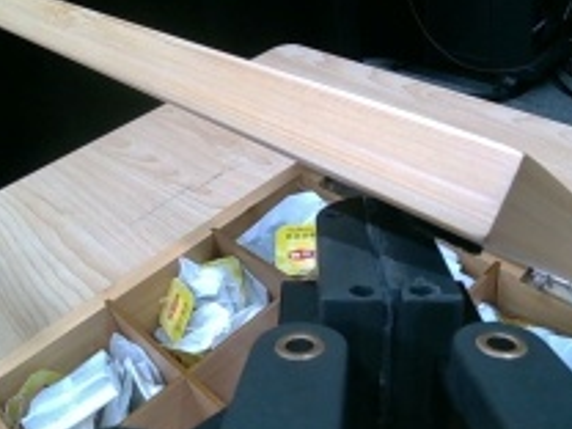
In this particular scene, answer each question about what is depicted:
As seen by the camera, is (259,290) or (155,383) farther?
(259,290)

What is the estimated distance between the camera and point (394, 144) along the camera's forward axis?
78mm

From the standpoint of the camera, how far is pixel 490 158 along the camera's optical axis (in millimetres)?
70

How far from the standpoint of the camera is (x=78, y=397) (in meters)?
0.268

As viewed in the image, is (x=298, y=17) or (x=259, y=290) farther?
(x=298, y=17)

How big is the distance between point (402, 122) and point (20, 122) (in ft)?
3.353

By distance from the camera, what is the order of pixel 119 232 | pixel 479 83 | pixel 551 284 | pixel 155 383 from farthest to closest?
pixel 479 83
pixel 119 232
pixel 155 383
pixel 551 284

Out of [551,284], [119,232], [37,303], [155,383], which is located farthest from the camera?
[119,232]

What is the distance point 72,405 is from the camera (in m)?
0.265

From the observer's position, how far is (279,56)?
0.696 meters

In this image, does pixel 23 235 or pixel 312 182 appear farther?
pixel 23 235

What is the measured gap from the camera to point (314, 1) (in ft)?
4.716

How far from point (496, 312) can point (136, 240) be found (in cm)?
28.8

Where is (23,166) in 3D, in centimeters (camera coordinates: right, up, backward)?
(-43.9, 8.1, -101.7)

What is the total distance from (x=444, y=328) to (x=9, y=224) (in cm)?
50.4

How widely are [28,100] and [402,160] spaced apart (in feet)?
3.351

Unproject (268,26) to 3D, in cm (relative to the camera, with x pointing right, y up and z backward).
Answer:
(-3.9, 42.5, -134.4)

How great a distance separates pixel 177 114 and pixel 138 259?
21.5 cm

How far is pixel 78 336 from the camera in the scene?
303 mm

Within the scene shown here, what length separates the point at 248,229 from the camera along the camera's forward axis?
0.349 metres

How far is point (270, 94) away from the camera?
9.3cm

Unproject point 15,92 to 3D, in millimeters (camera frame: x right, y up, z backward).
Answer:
(-431, 195, -966)
